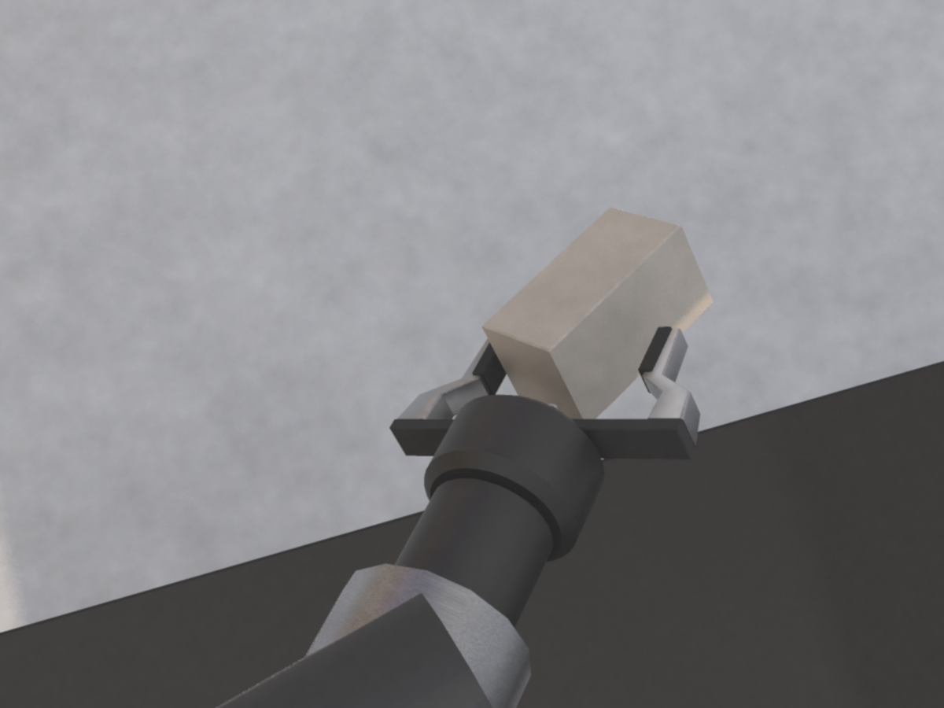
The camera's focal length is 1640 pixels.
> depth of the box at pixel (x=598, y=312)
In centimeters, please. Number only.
67.1
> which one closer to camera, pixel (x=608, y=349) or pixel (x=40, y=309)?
pixel (x=608, y=349)
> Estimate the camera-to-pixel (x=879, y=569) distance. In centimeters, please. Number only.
78.9
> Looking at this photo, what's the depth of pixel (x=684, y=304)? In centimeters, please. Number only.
70.2
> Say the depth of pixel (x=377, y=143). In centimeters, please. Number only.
155.1
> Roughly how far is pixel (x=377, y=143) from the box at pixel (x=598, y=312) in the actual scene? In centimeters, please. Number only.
90.9
